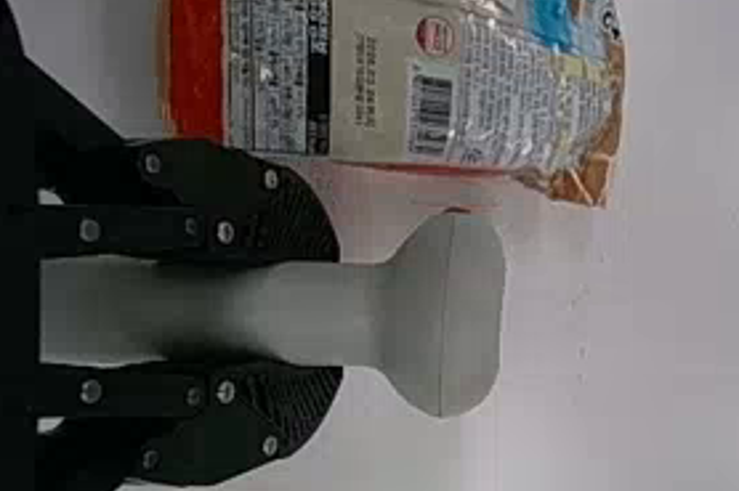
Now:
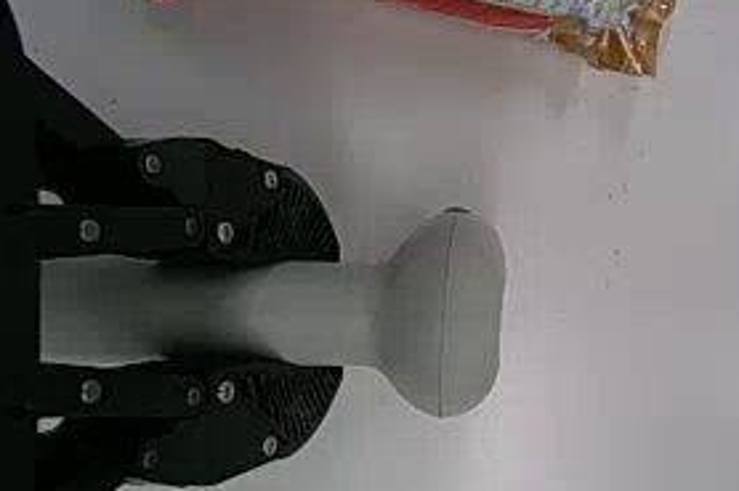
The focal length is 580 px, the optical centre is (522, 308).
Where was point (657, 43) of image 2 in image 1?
[606, 178]
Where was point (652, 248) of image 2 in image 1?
[616, 344]
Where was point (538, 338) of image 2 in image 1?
[513, 436]
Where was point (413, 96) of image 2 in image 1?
[394, 238]
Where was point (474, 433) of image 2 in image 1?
out of view
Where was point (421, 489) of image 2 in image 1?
out of view
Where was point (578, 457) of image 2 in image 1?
out of view
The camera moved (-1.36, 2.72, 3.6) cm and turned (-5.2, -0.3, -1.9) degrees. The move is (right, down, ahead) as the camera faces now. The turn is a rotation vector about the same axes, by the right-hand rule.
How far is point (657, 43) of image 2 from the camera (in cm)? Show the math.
Match in image 1: (606, 178)
Lens distortion: small
With the camera's turn undone = (606, 178) rotated by (5.2, 0.3, 1.9) degrees = (616, 124)
Disparity in y = 124 - 43 = 81 px
Pixels from centre = 124 - 308 = -184 px
Depth = (focal length × move down - pixels from centre × move ahead) / disparity = (580 × 2.72 - (-184) × 3.6) / 81 = (1577.6 - (-662.4)) / 81 = 2240 / 81 = 27.7 cm
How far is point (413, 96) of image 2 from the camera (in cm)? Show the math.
Match in image 1: (394, 238)
Lens distortion: small
With the camera's turn undone = (394, 238) rotated by (5.2, 0.3, 1.9) degrees = (399, 180)
Disparity in y = 180 - 96 = 84 px
Pixels from centre = 180 - 308 = -128 px
Depth = (focal length × move down - pixels from centre × move ahead) / disparity = (580 × 2.72 - (-128) × 3.6) / 84 = (1577.6 - (-460.8)) / 84 = 2038.4 / 84 = 24.3 cm
